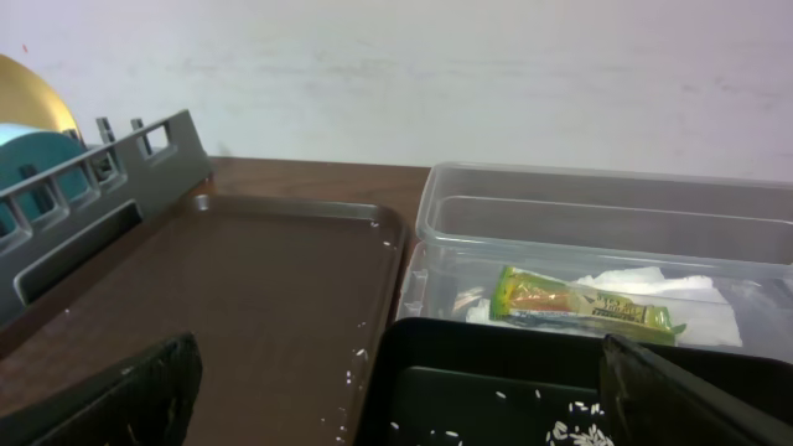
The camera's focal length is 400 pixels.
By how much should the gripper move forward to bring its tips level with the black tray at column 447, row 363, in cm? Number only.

15.0

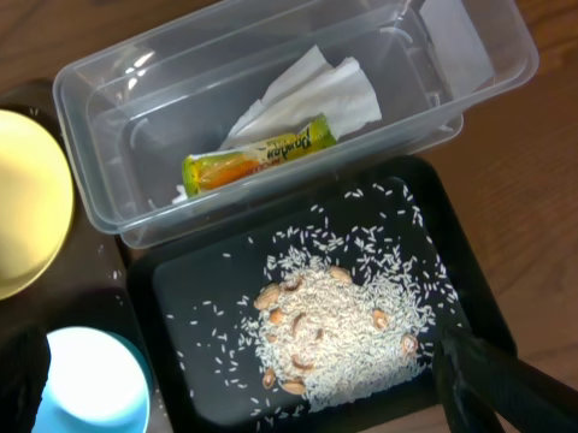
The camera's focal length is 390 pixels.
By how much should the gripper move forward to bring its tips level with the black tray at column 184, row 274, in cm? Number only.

22.9

